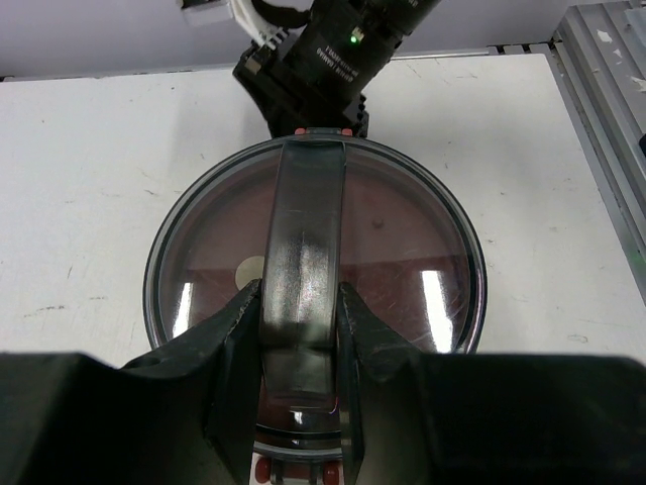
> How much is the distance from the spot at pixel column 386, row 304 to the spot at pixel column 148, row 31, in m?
0.453m
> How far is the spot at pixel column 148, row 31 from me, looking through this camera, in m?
0.448m
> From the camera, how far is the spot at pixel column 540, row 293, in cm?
30.8cm
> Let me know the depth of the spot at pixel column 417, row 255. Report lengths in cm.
16.4cm
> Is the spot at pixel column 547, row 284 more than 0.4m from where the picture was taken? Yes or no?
no
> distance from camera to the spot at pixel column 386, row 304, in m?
0.154m
